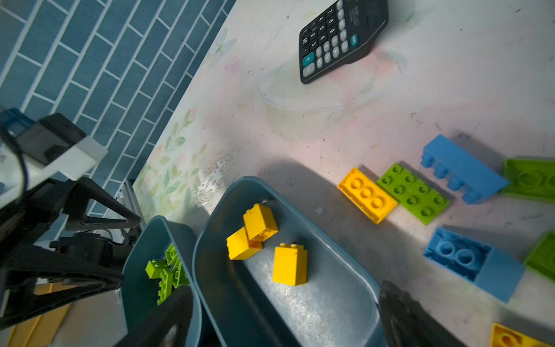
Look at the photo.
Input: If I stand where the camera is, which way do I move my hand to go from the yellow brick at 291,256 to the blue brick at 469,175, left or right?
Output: right
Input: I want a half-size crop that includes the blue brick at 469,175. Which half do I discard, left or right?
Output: left
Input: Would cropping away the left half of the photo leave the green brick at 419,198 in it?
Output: yes
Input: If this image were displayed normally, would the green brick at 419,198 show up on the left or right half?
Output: right
